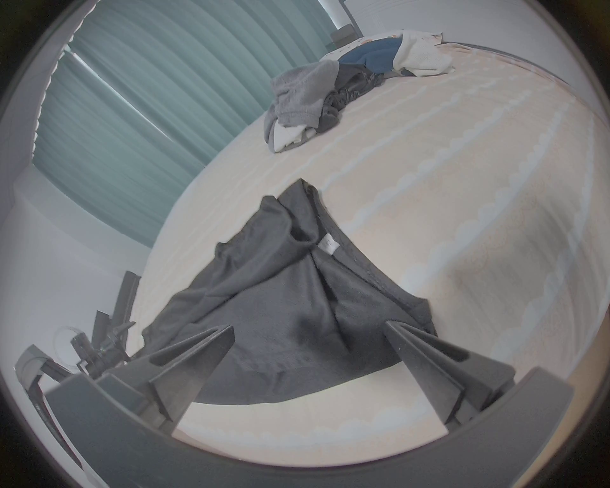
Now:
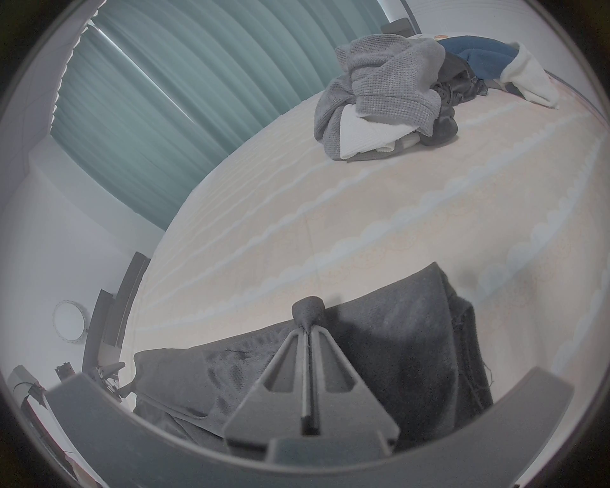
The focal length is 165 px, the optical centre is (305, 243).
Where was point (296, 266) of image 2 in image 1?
[251, 207]
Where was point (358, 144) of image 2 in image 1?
[282, 141]
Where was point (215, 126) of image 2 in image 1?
[190, 142]
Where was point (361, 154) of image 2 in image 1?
[286, 146]
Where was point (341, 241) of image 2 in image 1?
[271, 189]
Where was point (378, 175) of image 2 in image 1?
[292, 155]
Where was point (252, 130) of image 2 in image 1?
[224, 141]
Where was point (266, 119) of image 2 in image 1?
[236, 130]
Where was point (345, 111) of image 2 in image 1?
[276, 123]
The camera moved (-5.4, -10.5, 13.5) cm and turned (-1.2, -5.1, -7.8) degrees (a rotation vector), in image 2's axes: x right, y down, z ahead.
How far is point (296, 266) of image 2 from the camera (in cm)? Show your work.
In image 1: (251, 207)
Lens distortion: small
Corrected for the turn = (251, 207) rotated by (1.2, 5.1, 7.8) degrees = (272, 198)
Disparity in y = 198 - 266 = -68 px
Pixels from centre = 198 - 243 = -45 px
Depth = (focal length × move down - pixels from centre × move ahead) / disparity = (165 × (-10.5) - (-45) × 13.5) / (-68) = (-1732.5 - (-607.5)) / (-68) = -1125 / (-68) = 16.5 cm
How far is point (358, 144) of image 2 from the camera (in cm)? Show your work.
In image 1: (282, 141)
Lens distortion: too large to triangulate
Depth by eye ≈ 17.1 cm
